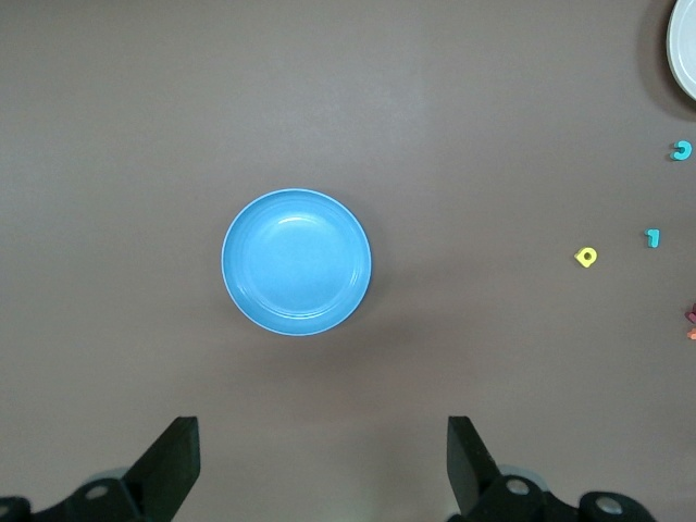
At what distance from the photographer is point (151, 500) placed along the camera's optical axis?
0.379ft

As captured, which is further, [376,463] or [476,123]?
[376,463]

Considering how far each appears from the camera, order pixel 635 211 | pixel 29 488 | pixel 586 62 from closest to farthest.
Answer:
pixel 586 62
pixel 635 211
pixel 29 488

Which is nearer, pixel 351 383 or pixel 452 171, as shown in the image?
pixel 452 171

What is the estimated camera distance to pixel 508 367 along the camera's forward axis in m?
0.617

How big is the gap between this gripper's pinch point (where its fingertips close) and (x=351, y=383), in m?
0.464

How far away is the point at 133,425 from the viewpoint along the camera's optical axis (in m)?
0.618

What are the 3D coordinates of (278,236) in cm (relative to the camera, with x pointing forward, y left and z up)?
(57.1, 9.8, 4.0)

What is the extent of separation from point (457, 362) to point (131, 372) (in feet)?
1.550

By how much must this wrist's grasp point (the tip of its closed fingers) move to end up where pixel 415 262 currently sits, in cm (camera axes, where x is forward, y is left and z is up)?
(42.3, -10.0, 6.7)

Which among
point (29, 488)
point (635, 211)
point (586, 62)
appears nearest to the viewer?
point (586, 62)

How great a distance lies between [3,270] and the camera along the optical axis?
57.4cm

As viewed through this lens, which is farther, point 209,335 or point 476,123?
point 209,335

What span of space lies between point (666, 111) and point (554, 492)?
22.77 inches

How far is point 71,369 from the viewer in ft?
1.972

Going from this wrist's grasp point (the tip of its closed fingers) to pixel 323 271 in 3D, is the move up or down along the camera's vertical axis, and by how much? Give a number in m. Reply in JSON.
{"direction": "up", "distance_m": 0.055}

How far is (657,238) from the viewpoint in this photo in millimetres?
583

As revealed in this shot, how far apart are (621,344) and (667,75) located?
373 millimetres

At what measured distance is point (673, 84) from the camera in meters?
0.554

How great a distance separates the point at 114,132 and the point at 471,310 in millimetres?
539

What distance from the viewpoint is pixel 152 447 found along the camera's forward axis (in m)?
0.125

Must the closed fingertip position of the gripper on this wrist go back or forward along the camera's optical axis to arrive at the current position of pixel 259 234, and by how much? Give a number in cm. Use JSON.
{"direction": "forward", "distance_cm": 40.5}

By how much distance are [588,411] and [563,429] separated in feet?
0.150

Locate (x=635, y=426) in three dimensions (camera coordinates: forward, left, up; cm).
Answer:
(63.9, -43.5, -24.7)

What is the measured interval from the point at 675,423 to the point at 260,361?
0.637m

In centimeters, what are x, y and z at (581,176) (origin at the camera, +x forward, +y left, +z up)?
(57.2, -31.4, 12.2)

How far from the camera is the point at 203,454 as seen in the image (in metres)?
0.629
